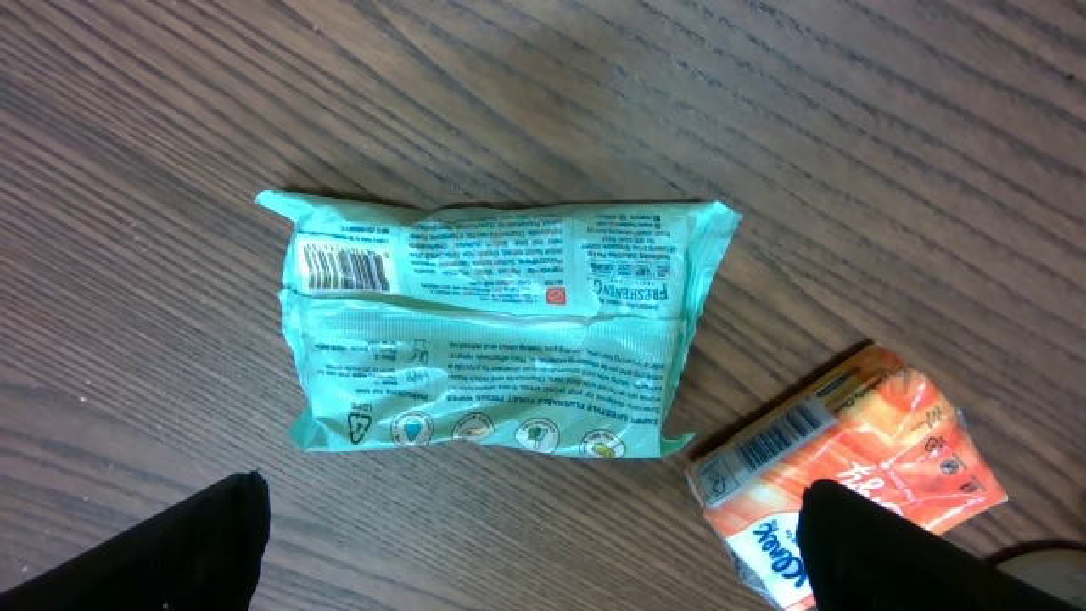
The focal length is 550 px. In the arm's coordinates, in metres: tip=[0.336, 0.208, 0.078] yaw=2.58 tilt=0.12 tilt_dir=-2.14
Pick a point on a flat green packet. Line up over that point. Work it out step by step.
Flat green packet: pixel (492, 331)
Where the gripper would land: (538, 360)
Error right in the image ≈ -0.013 m
Error up in the image ≈ 0.009 m
Image right, in the arm's axes = (cos(yaw), sin(yaw)) = (cos(2.58), sin(2.58)) = (-0.846, 0.533)
Image up, in the arm's axes = (-sin(yaw), cos(yaw)) = (-0.533, -0.846)
Move = error right × image right + error up × image up = -0.013 × (-0.846, 0.533) + 0.009 × (-0.533, -0.846) = (0.006, -0.015) m
New position = tip + move = (0.336, 0.208) + (0.006, -0.015) = (0.342, 0.193) m
Distance to move = √(0.006² + (-0.015)²) = 0.016 m
Lined up before the move (within 0.02 m)? 0.016 < 0.02, so yes
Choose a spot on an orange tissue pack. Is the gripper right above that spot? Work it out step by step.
Orange tissue pack: pixel (850, 467)
Where the gripper would land: (538, 360)
Error right in the image ≈ 0.092 m
Error up in the image ≈ -0.031 m
Image right, in the arm's axes = (cos(yaw), sin(yaw)) = (cos(2.58), sin(2.58)) = (-0.846, 0.533)
Image up, in the arm's axes = (-sin(yaw), cos(yaw)) = (-0.533, -0.846)
Move = error right × image right + error up × image up = 0.092 × (-0.846, 0.533) + (-0.031) × (-0.533, -0.846) = (-0.061, 0.075) m
New position = tip + move = (0.336, 0.208) + (-0.061, 0.075) = (0.275, 0.283) m
Distance to move = √((-0.061)² + 0.075²) = 0.097 m
Lined up (within 0.02 m)? 0.097 ≥ 0.02, so no
